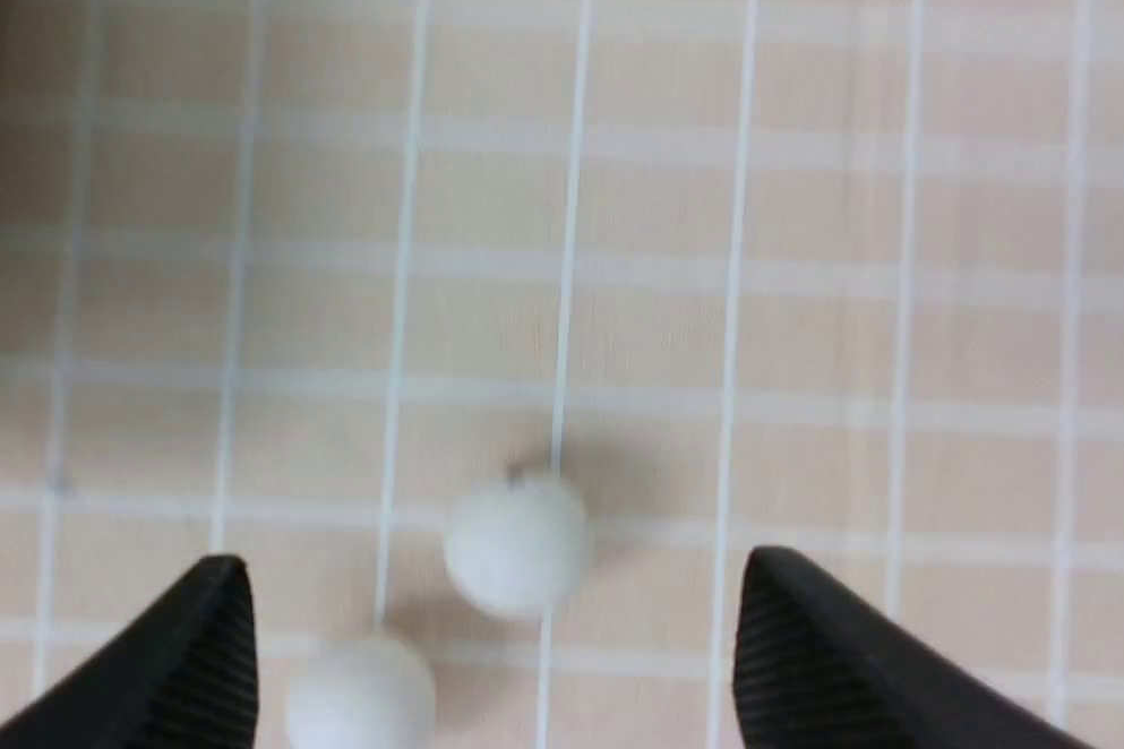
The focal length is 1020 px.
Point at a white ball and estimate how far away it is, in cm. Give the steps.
Position in the image: (361, 694)
Opposite edges: (289, 691), (435, 691)
Size in pixels = 435 - 289 = 146 px
Physical size ≈ 4.1 cm
Depth = focal length * physical size / size in pixels = 1020 * 4.1 / 146 = 28.6 cm
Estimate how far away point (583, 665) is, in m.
0.299
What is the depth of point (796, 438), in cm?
30.2
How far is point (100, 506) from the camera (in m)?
0.302
